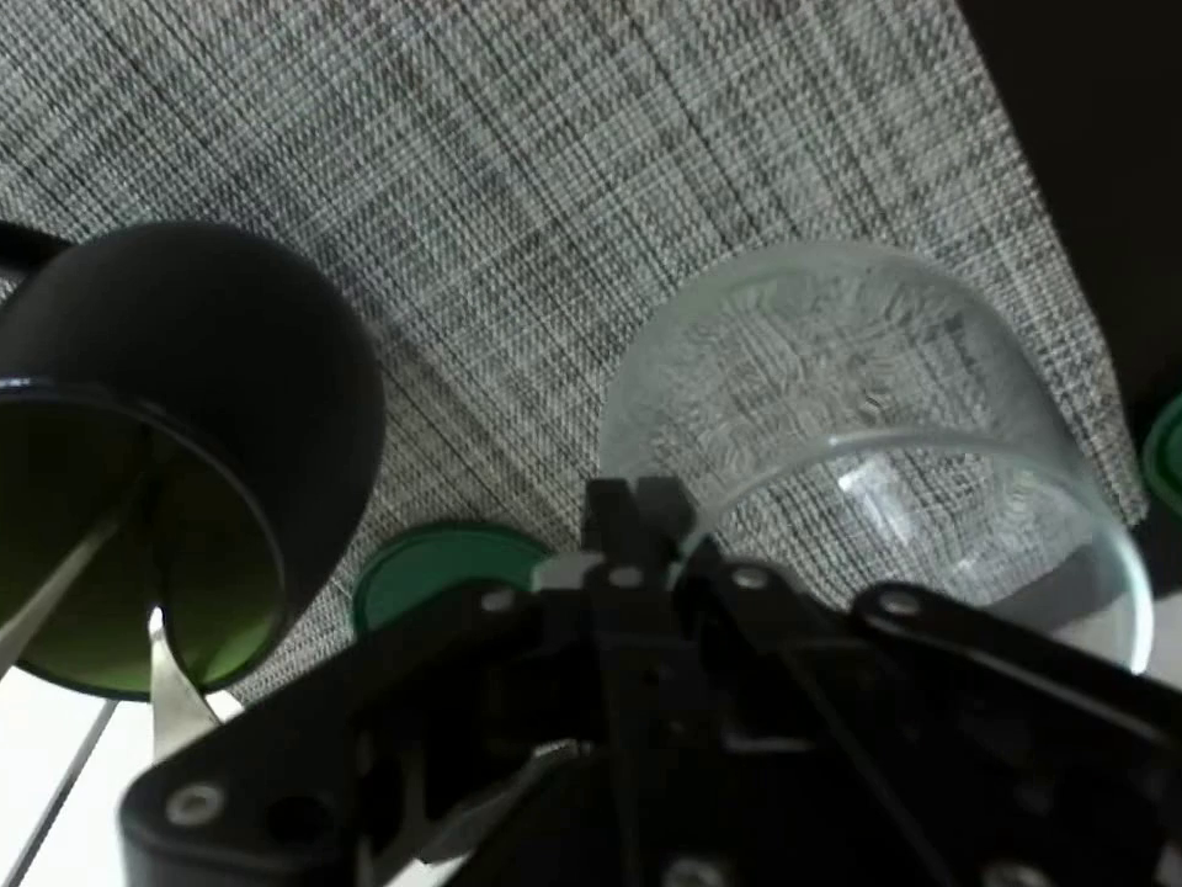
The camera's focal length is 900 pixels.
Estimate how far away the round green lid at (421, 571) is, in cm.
34.0
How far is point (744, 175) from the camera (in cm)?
24.8
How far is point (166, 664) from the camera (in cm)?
21.2
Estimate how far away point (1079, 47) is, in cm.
22.5
